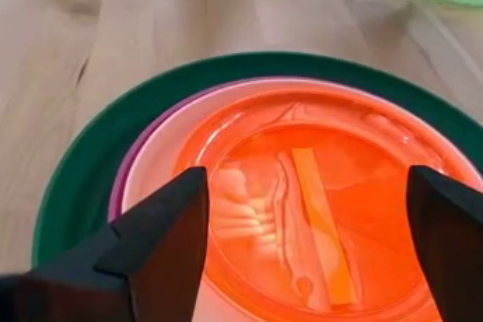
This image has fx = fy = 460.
Judging by the wrist camera, the tool tip reaches alignment with the translucent orange plate at pixel x=304, y=217 by moving down.
Aligning the claw with the dark green plate at pixel x=81, y=205 in the gripper's own frame takes 9.5 centimeters left and 5.4 centimeters down.
Along the tool axis, the translucent orange plate at pixel x=304, y=217 sits beyond the tool tip by 10.8 centimeters.
The z-distance from the camera to the dark green plate at pixel x=81, y=205 is 21.0 centimeters.
